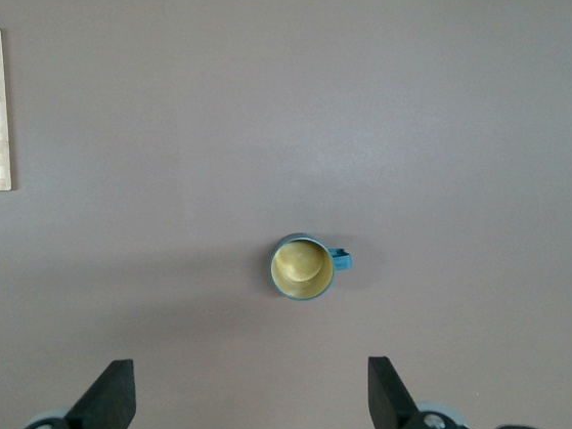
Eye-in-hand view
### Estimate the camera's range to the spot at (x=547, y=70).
About 58.7 cm.

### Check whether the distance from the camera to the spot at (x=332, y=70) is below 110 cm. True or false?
True.

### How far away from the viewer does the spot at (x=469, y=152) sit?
About 59.2 cm.

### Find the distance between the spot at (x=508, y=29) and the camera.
About 58.4 cm.

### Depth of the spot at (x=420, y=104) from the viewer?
About 58.8 cm.

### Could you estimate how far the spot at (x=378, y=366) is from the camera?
About 14.6 cm.

